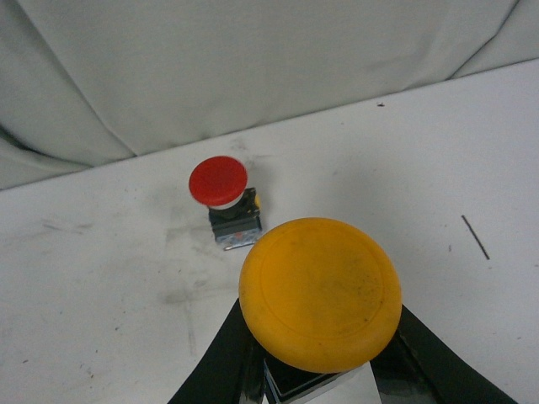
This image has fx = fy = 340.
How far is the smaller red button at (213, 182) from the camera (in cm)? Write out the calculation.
Real span ≈ 3.7 cm
Edges: (190, 192), (245, 170)
Span in the image = √((245 - 190)² + (192 - 170)²) = 59 px
Depth = focal length · real span / span in the image = 340 · 3.7 / 59 = 21.3 cm
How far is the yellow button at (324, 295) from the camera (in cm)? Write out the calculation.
Real span ≈ 3.5 cm
Edges: (239, 295), (400, 295)
Span in the image = 400 - 239 = 161 px
Depth = focal length · real span / span in the image = 340 · 3.5 / 161 = 7.4 cm
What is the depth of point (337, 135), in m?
0.315
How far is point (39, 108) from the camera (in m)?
0.244
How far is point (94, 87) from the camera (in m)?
0.238
